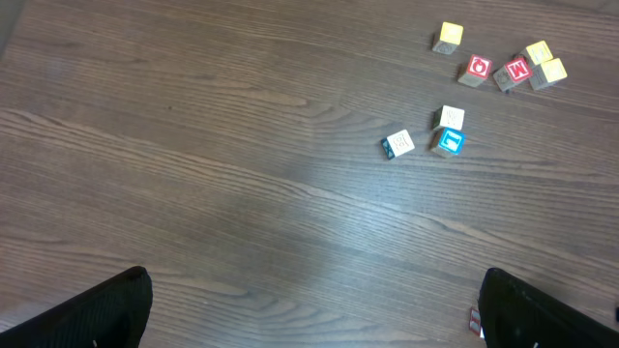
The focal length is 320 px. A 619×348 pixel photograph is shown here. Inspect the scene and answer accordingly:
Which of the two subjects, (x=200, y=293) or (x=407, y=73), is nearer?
(x=200, y=293)

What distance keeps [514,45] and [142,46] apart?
1.875 ft

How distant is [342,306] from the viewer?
1.405 ft

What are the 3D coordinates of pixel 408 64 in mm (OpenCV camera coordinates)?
(148, -168, 476)

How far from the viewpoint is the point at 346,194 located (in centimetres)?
44.8

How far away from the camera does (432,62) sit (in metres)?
0.477

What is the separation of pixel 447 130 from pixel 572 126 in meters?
0.206

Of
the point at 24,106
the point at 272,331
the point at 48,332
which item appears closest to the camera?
the point at 48,332

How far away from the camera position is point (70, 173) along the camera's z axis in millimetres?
449

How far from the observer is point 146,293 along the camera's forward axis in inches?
3.49

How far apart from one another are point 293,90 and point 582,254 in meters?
0.475

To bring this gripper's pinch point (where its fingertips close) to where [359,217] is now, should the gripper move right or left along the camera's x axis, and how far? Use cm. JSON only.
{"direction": "right", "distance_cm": 6.9}

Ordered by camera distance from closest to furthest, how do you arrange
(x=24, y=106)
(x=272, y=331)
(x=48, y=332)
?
(x=48, y=332)
(x=272, y=331)
(x=24, y=106)

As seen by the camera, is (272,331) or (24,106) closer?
(272,331)

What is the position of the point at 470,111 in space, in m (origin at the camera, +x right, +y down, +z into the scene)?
(0.238, -0.094, 0.466)

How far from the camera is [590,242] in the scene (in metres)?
0.442

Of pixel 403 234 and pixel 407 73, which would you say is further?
pixel 407 73

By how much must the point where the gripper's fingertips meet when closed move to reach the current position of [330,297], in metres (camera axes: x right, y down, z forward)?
(0.027, 0.134, 0.335)

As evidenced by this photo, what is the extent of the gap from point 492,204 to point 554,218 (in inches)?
3.59

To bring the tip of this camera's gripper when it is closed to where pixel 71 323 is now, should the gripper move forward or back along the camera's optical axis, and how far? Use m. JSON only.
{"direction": "back", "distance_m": 0.030}

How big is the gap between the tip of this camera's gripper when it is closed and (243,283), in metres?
0.367

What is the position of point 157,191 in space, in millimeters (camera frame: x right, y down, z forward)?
(-219, 24, 446)

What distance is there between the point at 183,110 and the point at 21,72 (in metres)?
0.255

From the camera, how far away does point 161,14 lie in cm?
48.4

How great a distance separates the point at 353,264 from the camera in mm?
436

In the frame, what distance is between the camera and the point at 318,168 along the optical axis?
45.3 centimetres

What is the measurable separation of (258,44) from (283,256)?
1.042 ft
